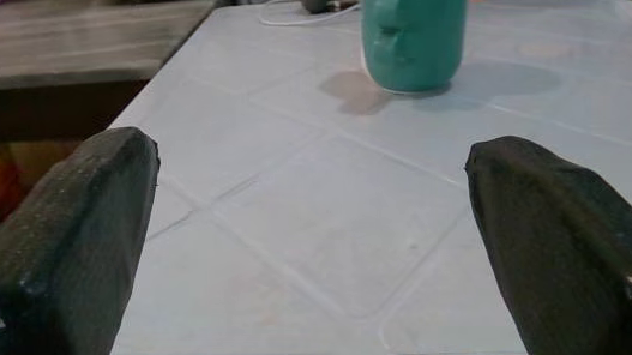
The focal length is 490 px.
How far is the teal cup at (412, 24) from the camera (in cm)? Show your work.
Physical size ≈ 7.5 cm
Edge pixels: (362, 24), (464, 24)
Apparent size = 464 - 362 = 102 px
Distance = focal length * physical size / apparent size = 490 * 7.5 / 102 = 36.0 cm
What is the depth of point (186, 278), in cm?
21.6
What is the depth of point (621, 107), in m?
0.339
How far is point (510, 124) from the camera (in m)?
0.326
